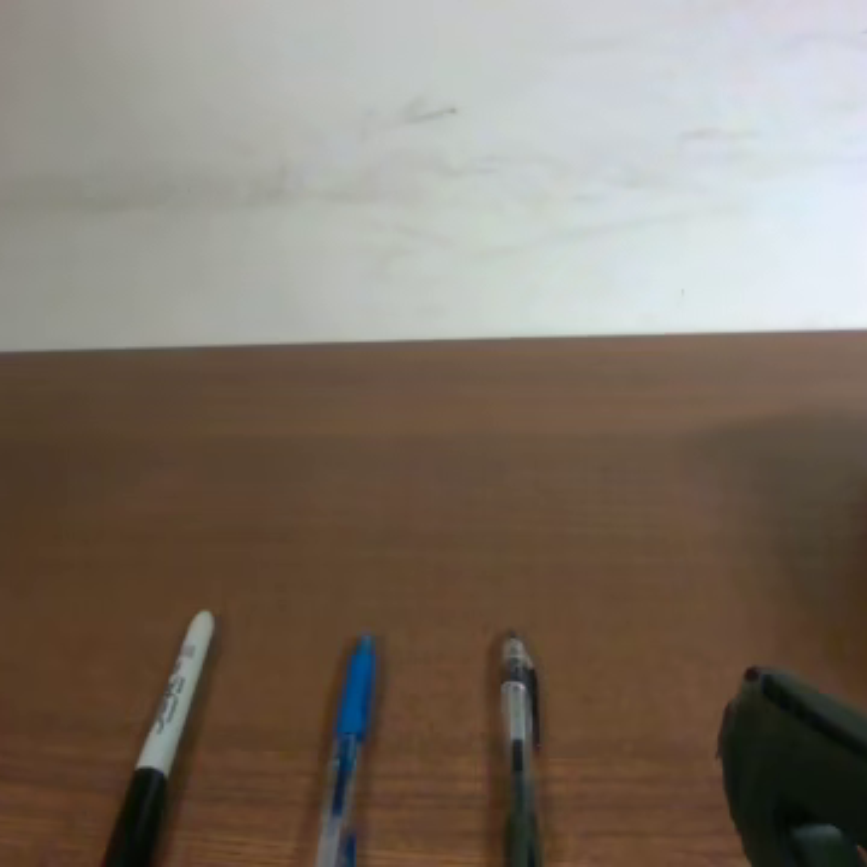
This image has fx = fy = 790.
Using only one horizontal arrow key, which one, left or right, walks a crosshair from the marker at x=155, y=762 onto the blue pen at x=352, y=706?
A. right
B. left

A

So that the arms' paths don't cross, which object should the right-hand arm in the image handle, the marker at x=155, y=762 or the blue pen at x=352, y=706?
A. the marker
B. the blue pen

B

